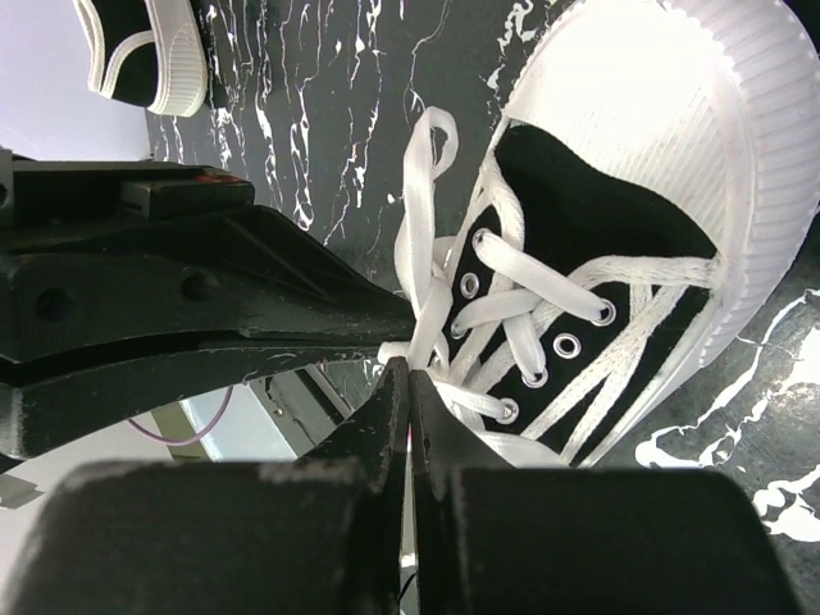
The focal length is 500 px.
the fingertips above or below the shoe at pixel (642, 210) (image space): below
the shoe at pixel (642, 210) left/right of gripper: right
